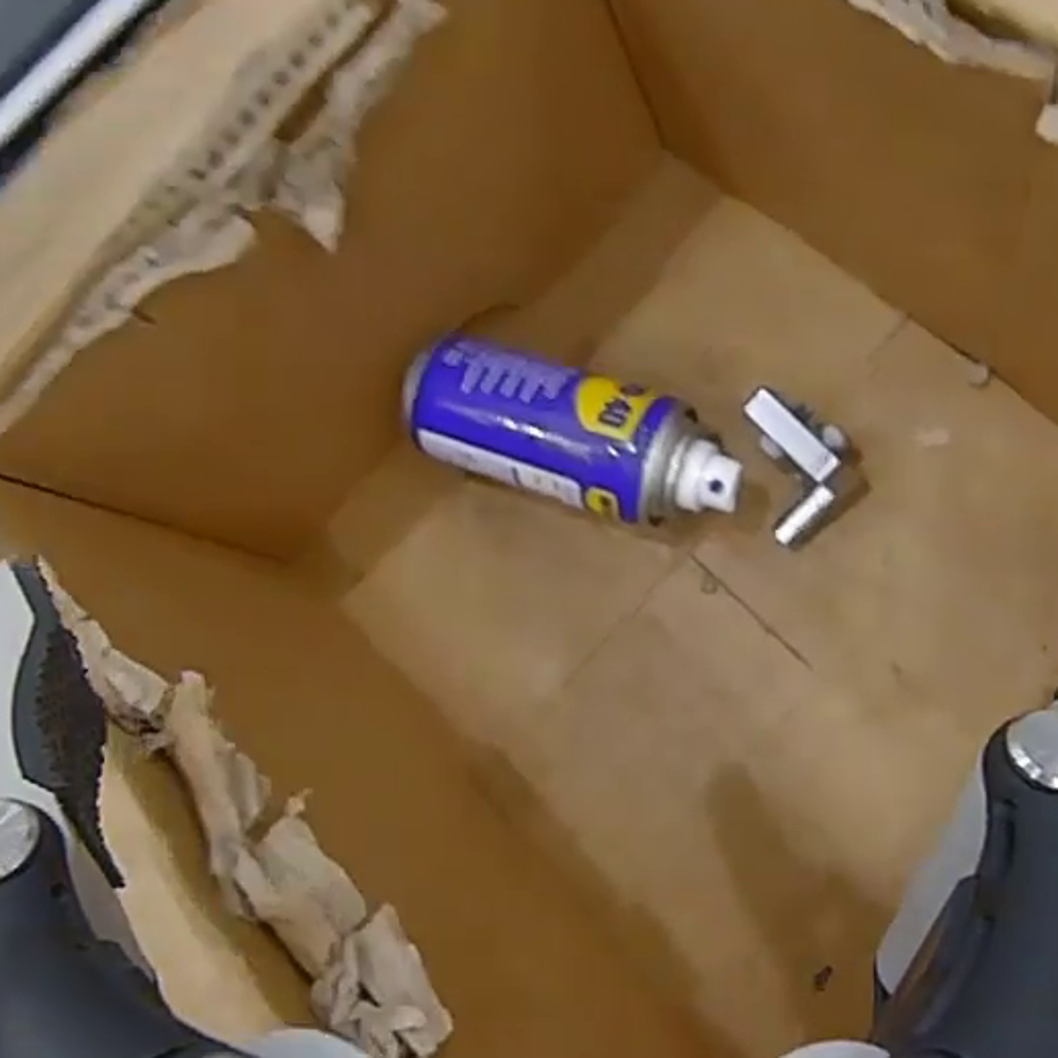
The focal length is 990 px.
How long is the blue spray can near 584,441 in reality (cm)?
11.6 cm
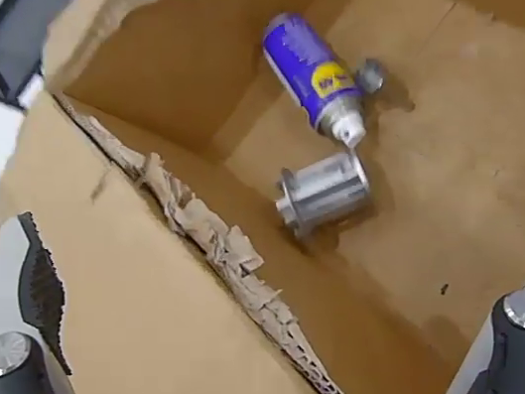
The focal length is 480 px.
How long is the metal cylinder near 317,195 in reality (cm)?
7.0 cm
